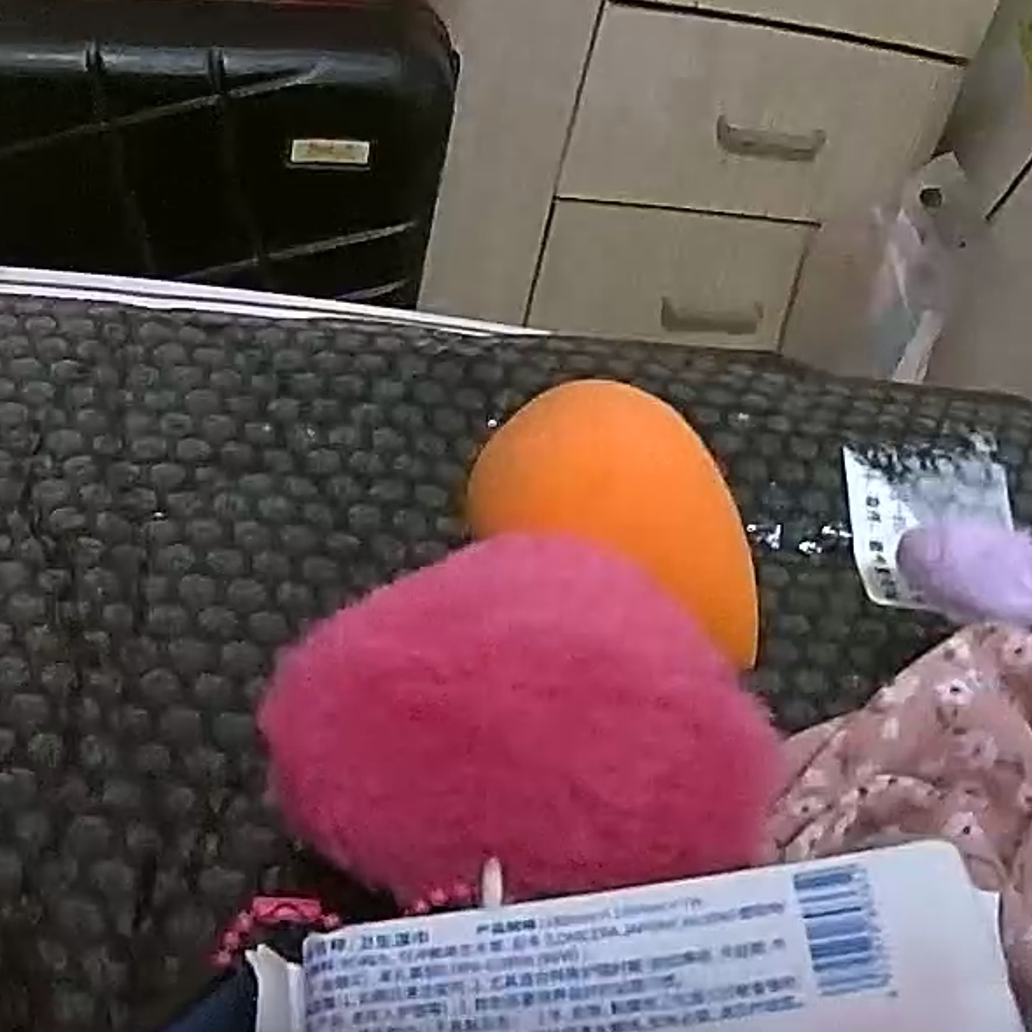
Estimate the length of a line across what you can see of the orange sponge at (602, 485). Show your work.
True span ≈ 4.5 cm
Edges: (494, 432), (753, 560)
Span in the image = √((753 - 494)² + (560 - 432)²) = 289 px
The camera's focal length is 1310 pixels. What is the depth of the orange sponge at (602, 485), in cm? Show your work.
Distance = focal length × true span / span in the image = 1310 × 4.5 / 289 = 20.4 cm
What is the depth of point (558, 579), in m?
0.170
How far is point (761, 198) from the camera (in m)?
1.108
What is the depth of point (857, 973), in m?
0.138
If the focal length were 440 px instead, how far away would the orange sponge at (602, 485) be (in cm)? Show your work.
Distance = focal length × true span / span in the image = 440 × 4.5 / 289 = 6.9 cm
